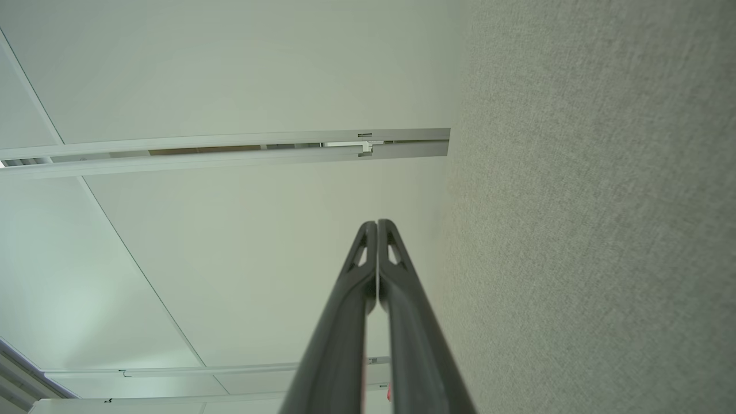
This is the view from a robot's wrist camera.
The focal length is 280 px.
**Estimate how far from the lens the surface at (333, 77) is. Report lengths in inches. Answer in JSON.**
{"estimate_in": 25.7}

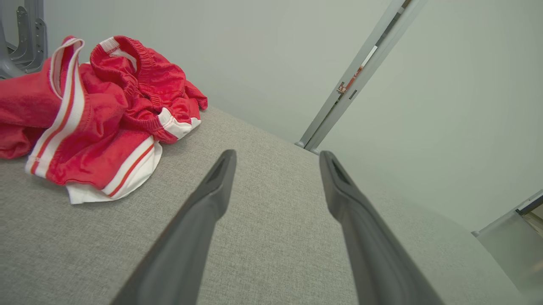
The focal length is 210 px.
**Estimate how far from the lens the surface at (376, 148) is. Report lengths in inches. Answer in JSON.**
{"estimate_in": 31.4}

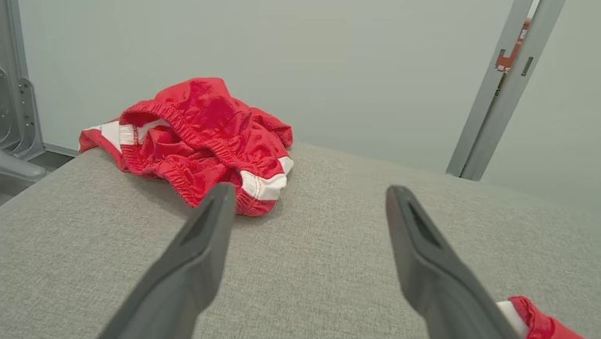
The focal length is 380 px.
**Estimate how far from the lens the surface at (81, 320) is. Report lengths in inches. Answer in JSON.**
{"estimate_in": 8.8}

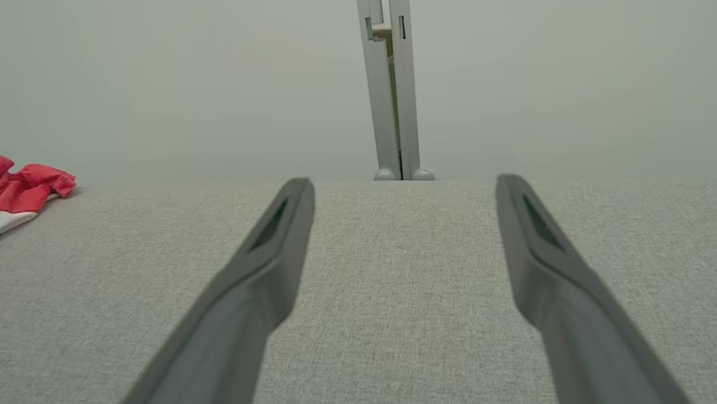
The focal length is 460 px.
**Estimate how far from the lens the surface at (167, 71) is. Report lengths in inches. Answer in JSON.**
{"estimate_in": 32.8}

